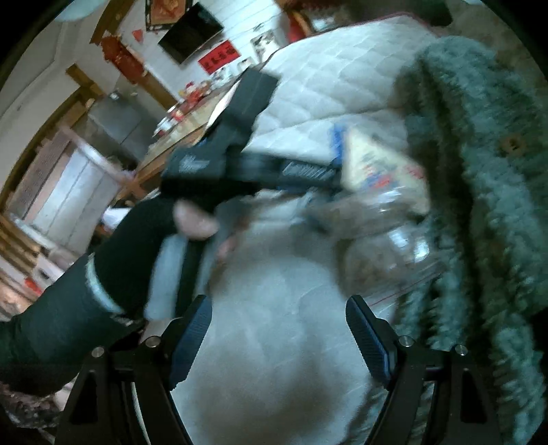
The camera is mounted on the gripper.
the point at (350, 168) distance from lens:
13.7cm
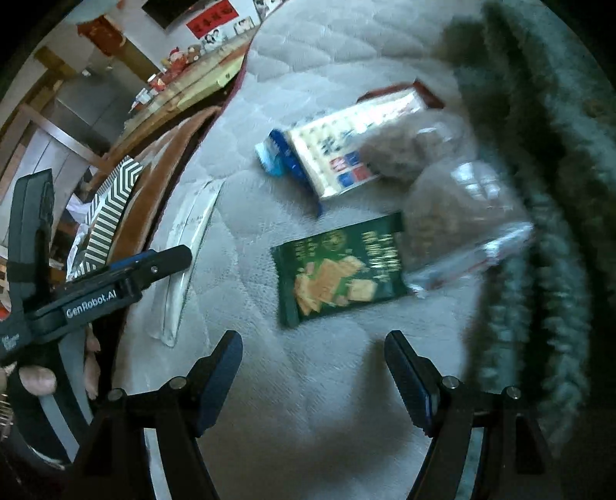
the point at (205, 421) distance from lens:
6.3cm
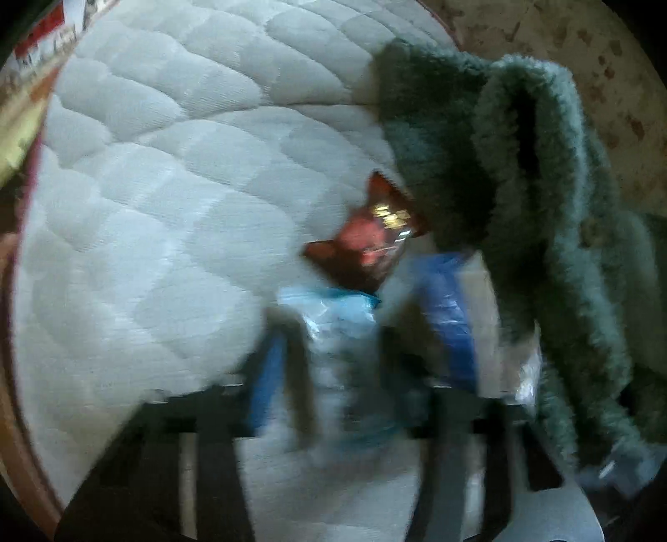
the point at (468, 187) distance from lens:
18.7cm
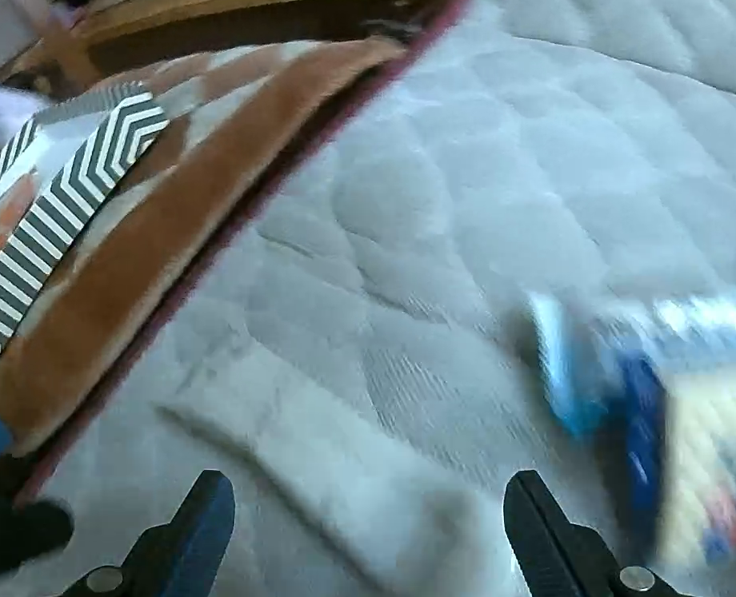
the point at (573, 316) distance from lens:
14.8cm
